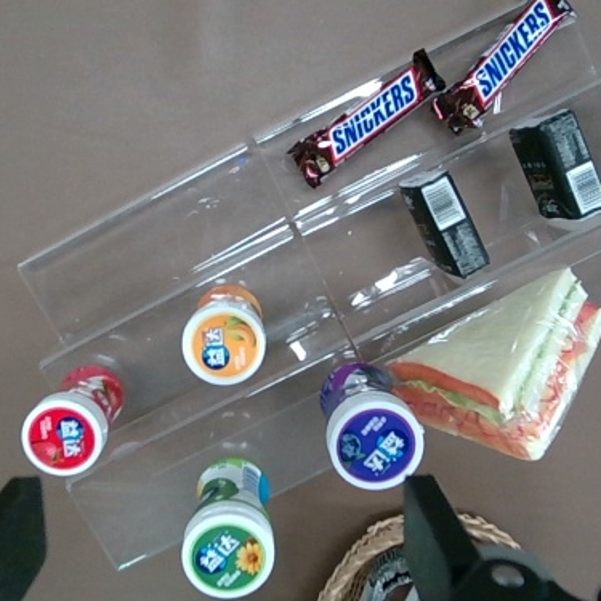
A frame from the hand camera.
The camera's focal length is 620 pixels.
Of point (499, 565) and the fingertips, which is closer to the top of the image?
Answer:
The fingertips.
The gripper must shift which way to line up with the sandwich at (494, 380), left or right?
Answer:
right
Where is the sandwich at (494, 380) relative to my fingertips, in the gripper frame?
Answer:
Right by 132 mm / down by 30 mm / forward by 179 mm.
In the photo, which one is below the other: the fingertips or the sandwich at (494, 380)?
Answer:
The fingertips.
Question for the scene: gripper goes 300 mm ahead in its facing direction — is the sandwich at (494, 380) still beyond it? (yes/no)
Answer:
No.
